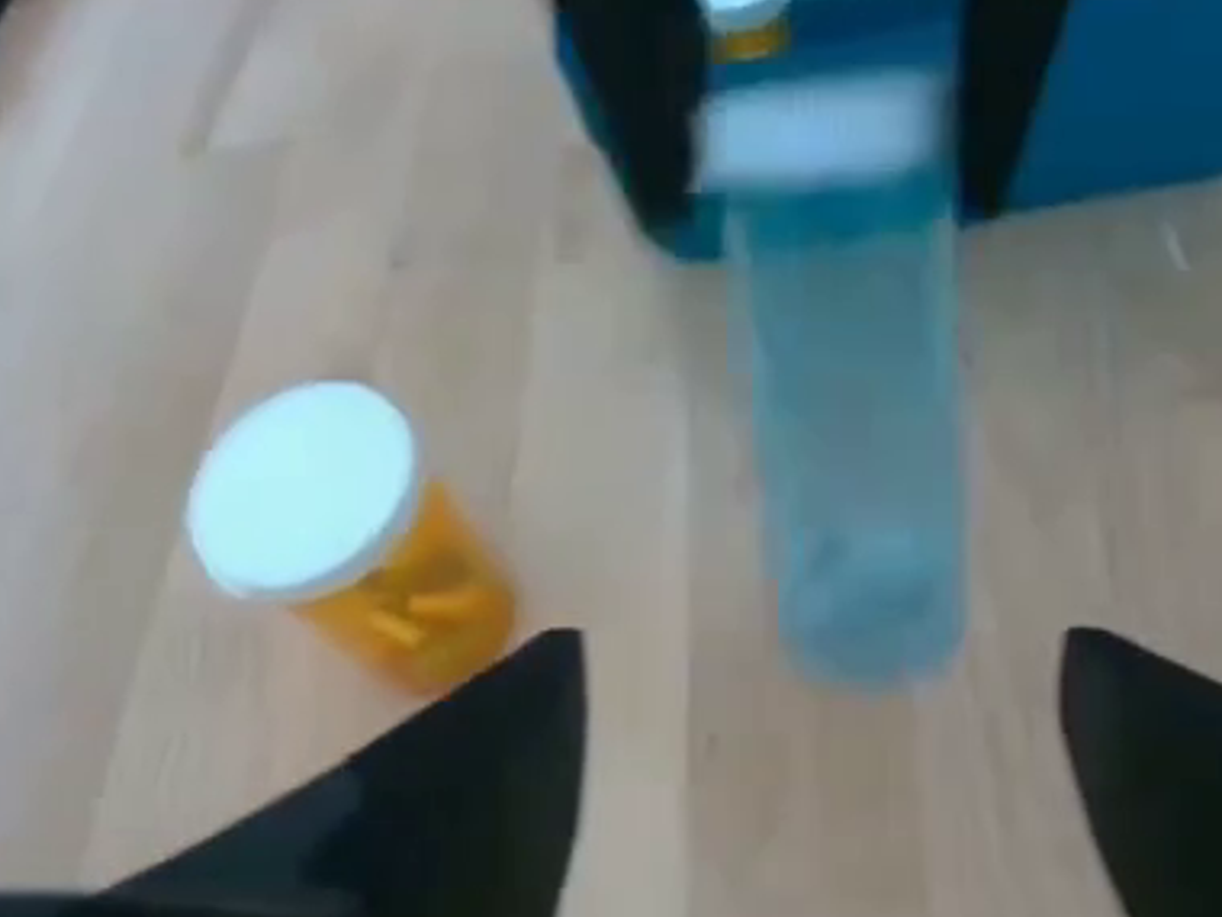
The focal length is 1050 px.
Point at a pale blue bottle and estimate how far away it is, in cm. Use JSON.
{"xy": [824, 149], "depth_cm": 9.4}
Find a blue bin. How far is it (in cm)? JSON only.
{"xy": [1194, 24], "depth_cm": 23.1}
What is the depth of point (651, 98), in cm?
9.7
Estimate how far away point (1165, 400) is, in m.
0.246
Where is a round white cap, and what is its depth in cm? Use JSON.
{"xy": [300, 506], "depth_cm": 19.3}
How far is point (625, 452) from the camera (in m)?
0.266
